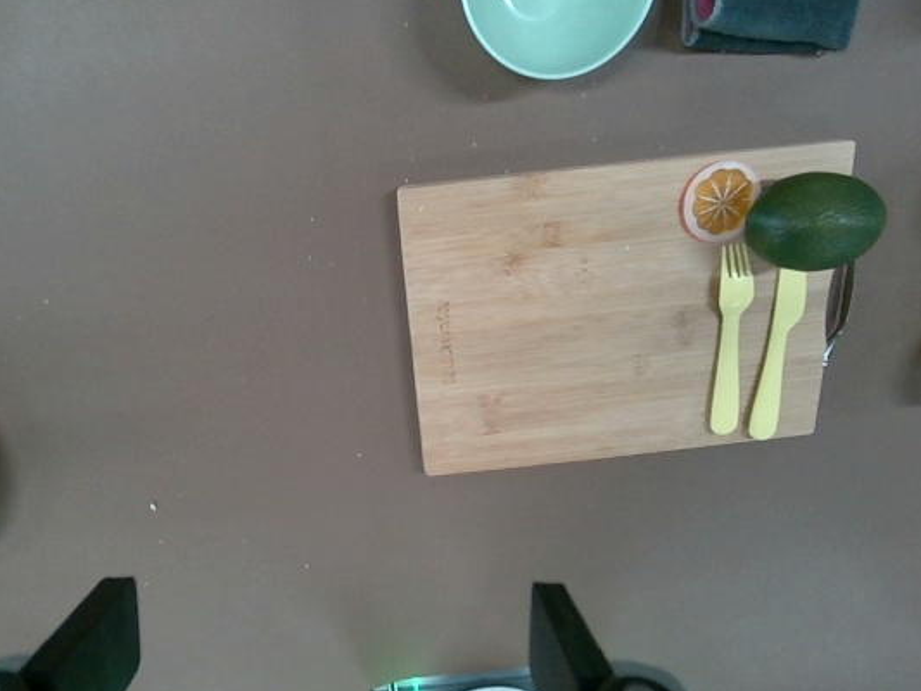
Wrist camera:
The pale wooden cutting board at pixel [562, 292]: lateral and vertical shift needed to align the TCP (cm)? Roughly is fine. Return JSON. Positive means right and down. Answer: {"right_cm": 15, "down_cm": -7}
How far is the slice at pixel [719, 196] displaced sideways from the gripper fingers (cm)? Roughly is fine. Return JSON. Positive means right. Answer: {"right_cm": 26}
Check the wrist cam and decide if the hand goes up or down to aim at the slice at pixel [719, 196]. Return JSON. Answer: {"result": "up"}
